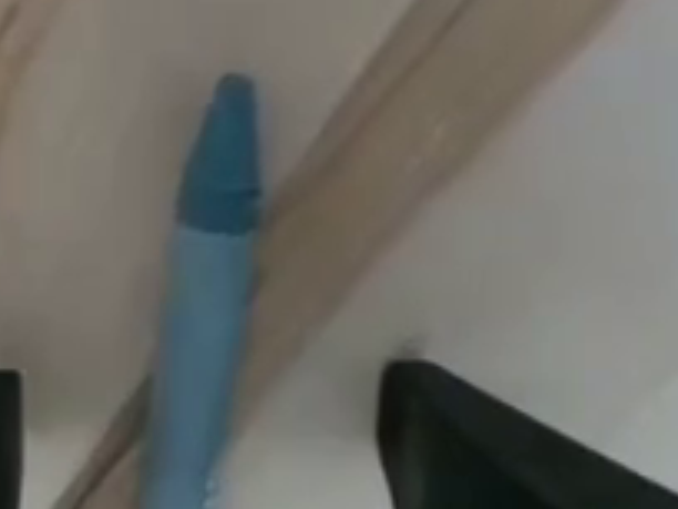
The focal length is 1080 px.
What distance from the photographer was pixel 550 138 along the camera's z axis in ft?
0.31

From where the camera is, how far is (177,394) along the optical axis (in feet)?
0.33

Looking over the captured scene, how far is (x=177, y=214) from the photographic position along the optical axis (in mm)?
93

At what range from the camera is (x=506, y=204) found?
9.7 centimetres

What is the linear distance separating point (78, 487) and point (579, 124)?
2.23 inches

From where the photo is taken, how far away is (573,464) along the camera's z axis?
0.285ft

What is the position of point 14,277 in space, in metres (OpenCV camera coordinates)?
(-0.029, 0.002, 0.094)

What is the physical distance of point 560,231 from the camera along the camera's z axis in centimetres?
9.8

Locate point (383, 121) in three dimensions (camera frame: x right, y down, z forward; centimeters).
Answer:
(0.3, -1.1, 9.2)

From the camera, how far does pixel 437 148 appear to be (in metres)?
0.09

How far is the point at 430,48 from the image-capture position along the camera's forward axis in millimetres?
90

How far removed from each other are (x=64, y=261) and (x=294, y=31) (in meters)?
0.03

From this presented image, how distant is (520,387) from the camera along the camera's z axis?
104mm

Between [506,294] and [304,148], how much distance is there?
0.02 m

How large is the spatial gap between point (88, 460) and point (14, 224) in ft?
0.08

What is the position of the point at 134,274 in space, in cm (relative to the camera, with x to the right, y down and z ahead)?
(-1.8, 0.2, 9.5)

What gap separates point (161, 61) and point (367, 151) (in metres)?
0.02
